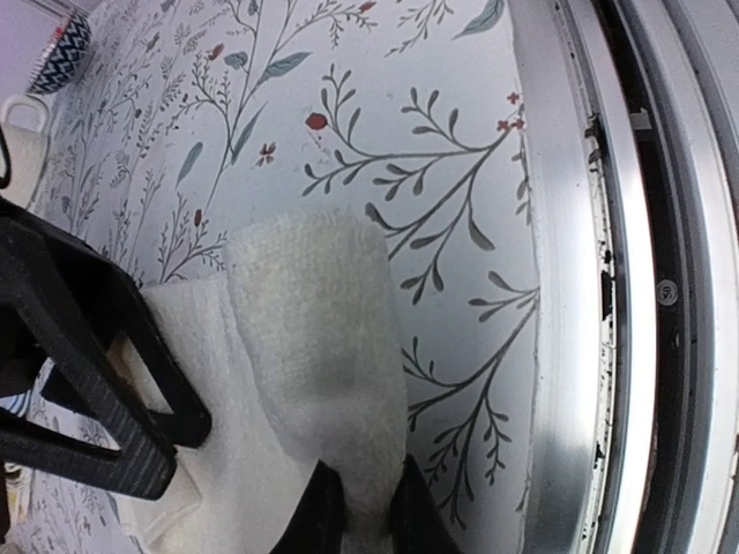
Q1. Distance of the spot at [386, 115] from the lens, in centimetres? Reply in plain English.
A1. The distance between the lens and the spot at [386, 115] is 13.0 cm.

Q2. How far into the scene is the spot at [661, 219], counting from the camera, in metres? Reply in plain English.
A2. Along the camera's viewing axis, the spot at [661, 219] is 0.098 m out.

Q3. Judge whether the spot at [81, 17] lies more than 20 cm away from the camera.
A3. Yes

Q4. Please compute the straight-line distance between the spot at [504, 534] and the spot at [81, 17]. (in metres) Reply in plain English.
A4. The direct distance between the spot at [504, 534] and the spot at [81, 17] works out to 0.552 m.

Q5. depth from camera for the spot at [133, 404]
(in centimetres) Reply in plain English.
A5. The z-distance from the camera to the spot at [133, 404] is 8.1 cm.

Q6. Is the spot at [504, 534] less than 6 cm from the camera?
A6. No

